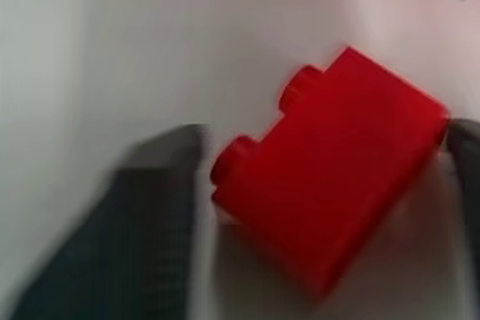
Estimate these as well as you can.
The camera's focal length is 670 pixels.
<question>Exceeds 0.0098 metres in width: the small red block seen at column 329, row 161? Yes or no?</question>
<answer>yes</answer>
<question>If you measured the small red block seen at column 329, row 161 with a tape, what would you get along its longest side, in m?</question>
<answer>0.035 metres</answer>
